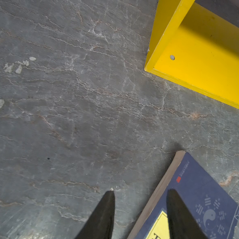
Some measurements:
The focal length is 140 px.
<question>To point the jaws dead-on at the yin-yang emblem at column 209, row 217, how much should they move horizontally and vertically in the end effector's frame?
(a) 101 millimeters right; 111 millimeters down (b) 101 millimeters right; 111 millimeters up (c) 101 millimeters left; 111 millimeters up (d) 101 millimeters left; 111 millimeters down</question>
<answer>(a) 101 millimeters right; 111 millimeters down</answer>
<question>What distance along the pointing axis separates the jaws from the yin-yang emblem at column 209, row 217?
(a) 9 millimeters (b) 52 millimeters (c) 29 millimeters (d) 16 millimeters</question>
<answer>(b) 52 millimeters</answer>
